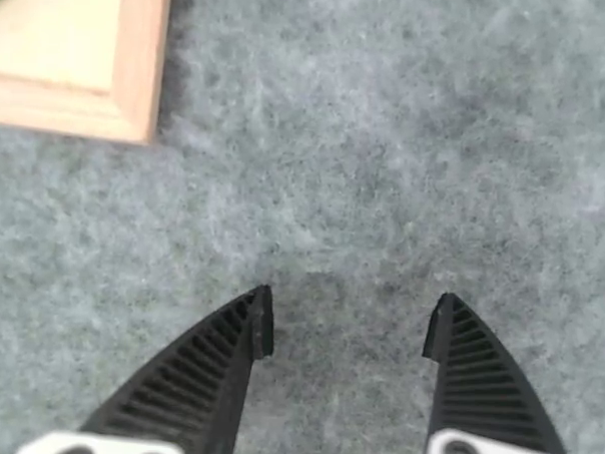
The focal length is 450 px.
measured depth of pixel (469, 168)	132mm.
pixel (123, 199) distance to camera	115mm.
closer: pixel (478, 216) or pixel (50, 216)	Pixel (50, 216).
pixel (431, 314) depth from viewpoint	133mm.
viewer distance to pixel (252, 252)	123mm.
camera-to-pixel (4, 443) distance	114mm.
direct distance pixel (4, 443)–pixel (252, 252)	79mm.
